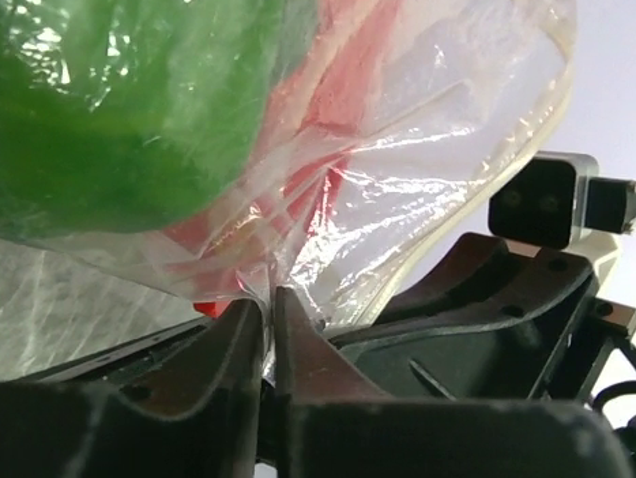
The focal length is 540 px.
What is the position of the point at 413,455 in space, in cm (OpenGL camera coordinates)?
(0.6, -1.3, -3.1)

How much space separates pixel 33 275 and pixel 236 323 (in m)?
0.18

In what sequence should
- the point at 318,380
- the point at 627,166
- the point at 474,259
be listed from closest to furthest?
the point at 318,380 < the point at 474,259 < the point at 627,166

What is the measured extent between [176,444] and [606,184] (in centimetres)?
24.0

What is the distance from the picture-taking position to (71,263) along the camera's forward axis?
0.27 meters

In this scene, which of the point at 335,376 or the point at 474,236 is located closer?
the point at 335,376

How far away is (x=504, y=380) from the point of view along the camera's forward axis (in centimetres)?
19.5

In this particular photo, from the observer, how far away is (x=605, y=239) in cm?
24.3

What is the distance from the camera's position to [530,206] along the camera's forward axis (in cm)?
25.1

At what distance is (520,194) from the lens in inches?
9.96

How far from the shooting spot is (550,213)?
24.5 cm

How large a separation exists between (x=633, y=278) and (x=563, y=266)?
2.043ft

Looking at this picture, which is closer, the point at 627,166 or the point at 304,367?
the point at 304,367

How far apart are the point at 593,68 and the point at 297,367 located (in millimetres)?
791

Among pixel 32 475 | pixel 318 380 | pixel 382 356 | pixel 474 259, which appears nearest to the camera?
pixel 32 475

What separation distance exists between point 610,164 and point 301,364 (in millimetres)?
770

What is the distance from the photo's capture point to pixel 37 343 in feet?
0.87

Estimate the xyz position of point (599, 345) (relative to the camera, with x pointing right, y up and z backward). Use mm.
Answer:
(106, -40, -206)

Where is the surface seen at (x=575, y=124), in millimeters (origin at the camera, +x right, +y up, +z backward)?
(351, 157, -741)

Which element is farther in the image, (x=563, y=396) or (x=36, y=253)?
(x=36, y=253)

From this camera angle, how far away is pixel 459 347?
18.3 cm

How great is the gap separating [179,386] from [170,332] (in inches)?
14.97

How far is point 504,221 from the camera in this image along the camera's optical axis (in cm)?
26.2
